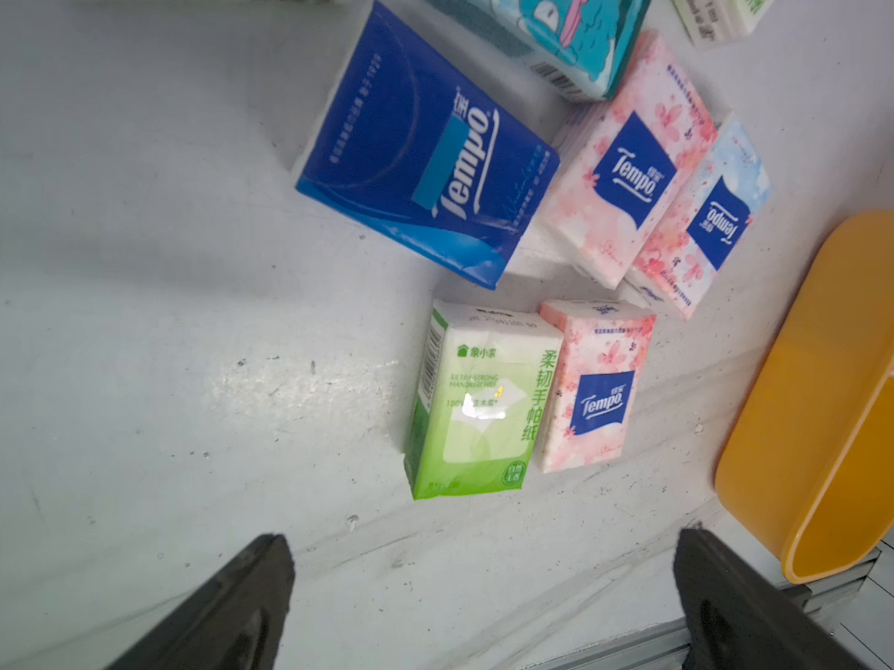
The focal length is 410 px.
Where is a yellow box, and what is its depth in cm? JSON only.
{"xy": [836, 439], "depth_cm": 22.4}
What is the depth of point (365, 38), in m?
0.107
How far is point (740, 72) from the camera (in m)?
0.195
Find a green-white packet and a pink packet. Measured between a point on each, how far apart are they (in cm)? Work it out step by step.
Green-white packet: at (490, 357), depth ≈ 15.4 cm
Pink packet: at (632, 144), depth ≈ 14.7 cm
Difference across the image ≈ 8.8 cm
Depth difference = 15.4 - 14.7 = 0.7 cm
Straight-line distance = sqrt(difference across the image^2 + depth difference^2) = sqrt(8.8^2 + 0.7^2) = 8.8 cm
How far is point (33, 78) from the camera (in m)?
0.103
